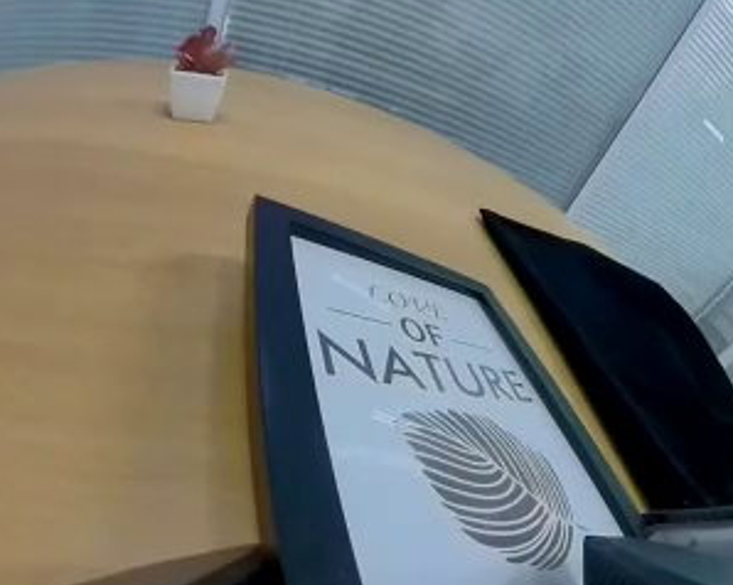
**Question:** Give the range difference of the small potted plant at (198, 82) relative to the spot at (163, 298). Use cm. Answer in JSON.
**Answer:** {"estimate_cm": 16.5}

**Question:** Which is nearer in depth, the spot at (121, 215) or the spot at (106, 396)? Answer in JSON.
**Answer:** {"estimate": "spot at (106, 396)"}

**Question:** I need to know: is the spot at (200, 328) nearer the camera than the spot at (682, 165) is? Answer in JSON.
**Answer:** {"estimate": true}

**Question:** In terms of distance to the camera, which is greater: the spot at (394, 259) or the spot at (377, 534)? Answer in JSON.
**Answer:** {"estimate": "spot at (394, 259)"}

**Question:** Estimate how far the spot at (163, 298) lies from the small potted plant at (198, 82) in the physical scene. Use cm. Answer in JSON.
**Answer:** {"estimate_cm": 26.5}

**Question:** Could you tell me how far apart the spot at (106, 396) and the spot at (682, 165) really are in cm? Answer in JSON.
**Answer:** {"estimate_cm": 156.1}

